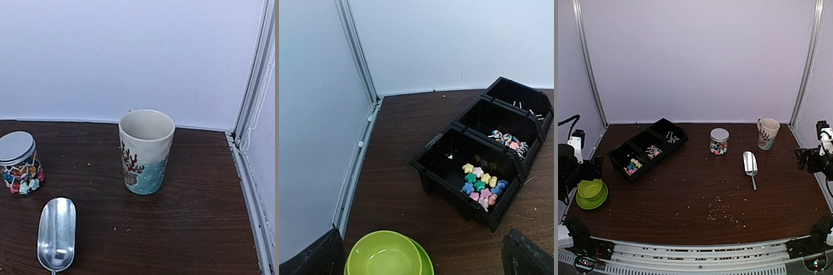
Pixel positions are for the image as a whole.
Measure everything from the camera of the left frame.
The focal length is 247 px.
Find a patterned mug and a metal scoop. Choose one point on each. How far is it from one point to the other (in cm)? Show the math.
Patterned mug: at (146, 151), depth ≈ 38.2 cm
Metal scoop: at (57, 231), depth ≈ 34.8 cm
Offset across the image ≈ 18.1 cm
Depth offset = 38.2 - 34.8 = 3.4 cm
Straight-line distance = sqrt(offset across the image^2 + depth offset^2) = sqrt(18.1^2 + 3.4^2) = 18.4 cm
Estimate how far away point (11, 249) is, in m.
0.367
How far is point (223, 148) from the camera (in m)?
0.580
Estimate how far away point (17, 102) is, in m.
0.636
